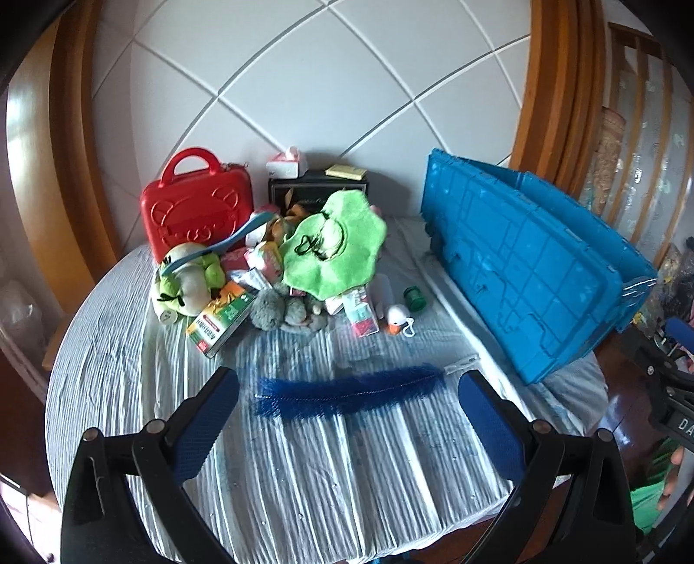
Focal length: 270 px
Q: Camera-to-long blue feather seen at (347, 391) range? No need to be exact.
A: 41 centimetres
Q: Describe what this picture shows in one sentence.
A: Two black gripper arms reach over a cloth-covered round table holding a fluffy blue duster, a pile of soft toys and small packages, a red case and a large blue crate.
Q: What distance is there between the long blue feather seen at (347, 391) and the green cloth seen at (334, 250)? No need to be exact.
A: 24 centimetres
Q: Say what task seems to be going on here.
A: Probably tidying or sorting items on a table.
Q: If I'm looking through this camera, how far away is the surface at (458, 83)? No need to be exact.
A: 63 centimetres
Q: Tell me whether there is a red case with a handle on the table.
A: Yes, a red case with a handle is on the table.
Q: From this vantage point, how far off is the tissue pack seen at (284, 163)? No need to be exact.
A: 62 centimetres
